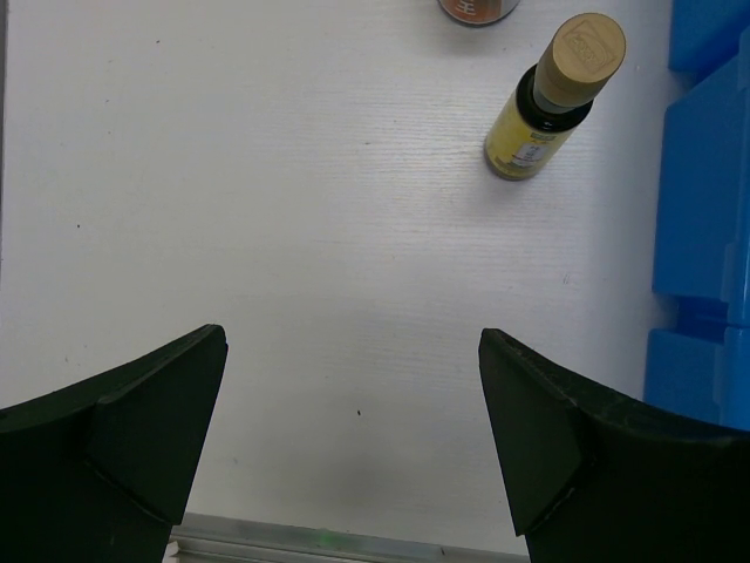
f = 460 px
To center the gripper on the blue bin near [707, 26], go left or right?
Looks like right.

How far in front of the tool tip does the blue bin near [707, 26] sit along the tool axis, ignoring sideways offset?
Around 20.9 centimeters to go.

